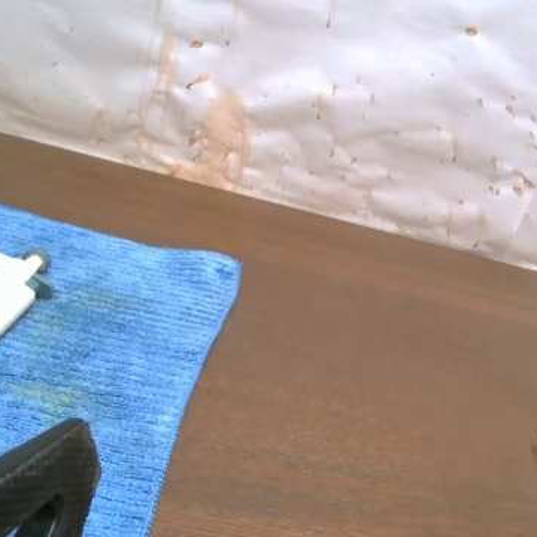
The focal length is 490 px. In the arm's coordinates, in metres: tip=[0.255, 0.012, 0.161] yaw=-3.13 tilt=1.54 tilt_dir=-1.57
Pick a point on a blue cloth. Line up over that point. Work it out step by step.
Blue cloth: pixel (133, 299)
Where the gripper would land: below the picture
Error right in the picture ~ -0.121 m
Error up in the picture ~ 0.247 m
Picture right, in the arm's axes = (cos(yaw), sin(yaw)) = (cos(-3.13), sin(-3.13)) = (-1.000, -0.012)
Picture up, in the arm's axes = (-sin(yaw), cos(yaw)) = (0.012, -1.000)
Move = error right * picture right + error up * picture up = -0.121 * (-1.000, -0.012) + 0.247 * (0.012, -1.000) = (0.124, -0.246) m
Target = tip + move = (0.255, 0.012) + (0.124, -0.246) = (0.379, -0.234) m
Distance to move = sqrt(0.124**2 + (-0.246)**2) = 0.275 m
Lined up already (within 0.02 m)? 0.275 >= 0.02, so no
